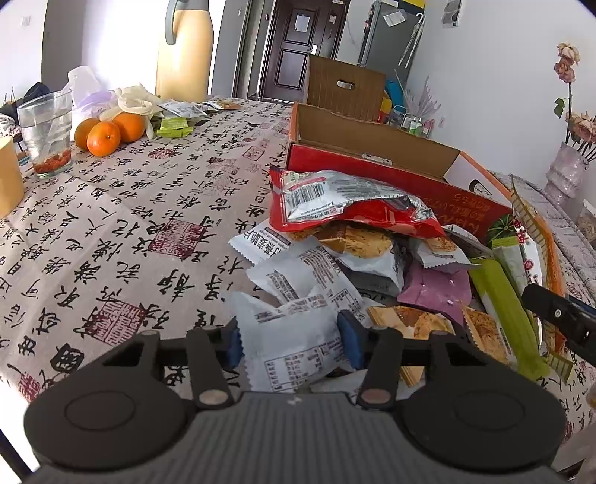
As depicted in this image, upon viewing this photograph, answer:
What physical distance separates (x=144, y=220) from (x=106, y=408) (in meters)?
0.21

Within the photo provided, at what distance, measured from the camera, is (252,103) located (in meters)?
0.68

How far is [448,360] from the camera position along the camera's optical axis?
70mm

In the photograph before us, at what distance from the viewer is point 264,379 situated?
0.384 ft

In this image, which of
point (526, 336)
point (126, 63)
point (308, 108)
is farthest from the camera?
point (126, 63)

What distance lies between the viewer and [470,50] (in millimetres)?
1277

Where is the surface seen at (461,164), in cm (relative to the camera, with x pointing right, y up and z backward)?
(31.2, 15.9, -44.1)

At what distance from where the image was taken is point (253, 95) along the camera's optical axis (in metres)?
4.07

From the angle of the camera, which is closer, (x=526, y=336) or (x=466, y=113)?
(x=526, y=336)

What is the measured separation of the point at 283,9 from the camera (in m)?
3.38

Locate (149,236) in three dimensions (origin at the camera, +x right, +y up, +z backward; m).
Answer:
(-0.125, 0.010, -0.215)

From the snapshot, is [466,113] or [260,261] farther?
[466,113]

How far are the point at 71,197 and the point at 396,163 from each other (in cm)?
51.2

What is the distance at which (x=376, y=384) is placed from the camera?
6.4cm

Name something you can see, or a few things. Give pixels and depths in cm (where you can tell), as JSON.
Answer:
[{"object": "crumpled red bag", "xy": [335, 208], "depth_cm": 18.8}, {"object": "calligraphy-print tablecloth", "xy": [130, 223], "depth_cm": 22.2}, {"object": "open red cardboard box", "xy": [372, 137], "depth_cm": 44.9}, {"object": "glass", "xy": [46, 134]}, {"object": "tall beige thermos", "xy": [184, 51], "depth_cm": 48.7}, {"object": "white printed snack packet", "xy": [294, 331], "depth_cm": 12.4}]

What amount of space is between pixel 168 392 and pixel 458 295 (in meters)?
0.23

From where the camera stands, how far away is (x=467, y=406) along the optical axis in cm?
4.8

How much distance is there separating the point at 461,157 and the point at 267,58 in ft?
15.54
